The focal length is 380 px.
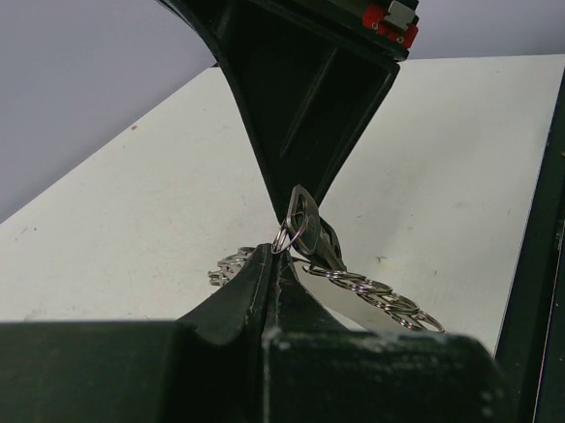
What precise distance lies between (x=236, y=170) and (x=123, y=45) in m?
0.413

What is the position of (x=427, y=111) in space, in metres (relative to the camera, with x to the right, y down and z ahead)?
(0.194, -0.133, 0.505)

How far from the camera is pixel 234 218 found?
45.2cm

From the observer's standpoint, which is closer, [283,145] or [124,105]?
[283,145]

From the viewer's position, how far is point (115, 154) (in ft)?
2.225

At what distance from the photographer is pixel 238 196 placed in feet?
1.579

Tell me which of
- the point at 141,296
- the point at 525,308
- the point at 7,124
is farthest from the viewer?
the point at 7,124

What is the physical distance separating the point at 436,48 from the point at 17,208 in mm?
761

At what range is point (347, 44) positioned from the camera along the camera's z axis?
132 mm

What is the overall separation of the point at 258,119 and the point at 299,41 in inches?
1.29

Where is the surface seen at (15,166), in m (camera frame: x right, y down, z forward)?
(-0.437, -0.073, 0.622)

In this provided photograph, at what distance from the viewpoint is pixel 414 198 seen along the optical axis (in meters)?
0.395

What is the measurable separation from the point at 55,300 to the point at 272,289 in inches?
16.87

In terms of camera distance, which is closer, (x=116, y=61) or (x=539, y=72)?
(x=539, y=72)

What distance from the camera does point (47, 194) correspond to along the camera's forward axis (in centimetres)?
64.0

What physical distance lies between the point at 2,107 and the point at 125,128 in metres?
0.213

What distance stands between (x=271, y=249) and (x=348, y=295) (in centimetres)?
3.8

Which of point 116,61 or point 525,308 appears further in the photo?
point 116,61

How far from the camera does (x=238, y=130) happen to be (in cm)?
61.4

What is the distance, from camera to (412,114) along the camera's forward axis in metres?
0.511

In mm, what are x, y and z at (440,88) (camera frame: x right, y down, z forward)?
(226, -176, 540)

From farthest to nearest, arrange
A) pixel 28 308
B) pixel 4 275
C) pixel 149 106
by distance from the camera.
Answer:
pixel 149 106 → pixel 4 275 → pixel 28 308

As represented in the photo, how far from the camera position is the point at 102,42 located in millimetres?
699
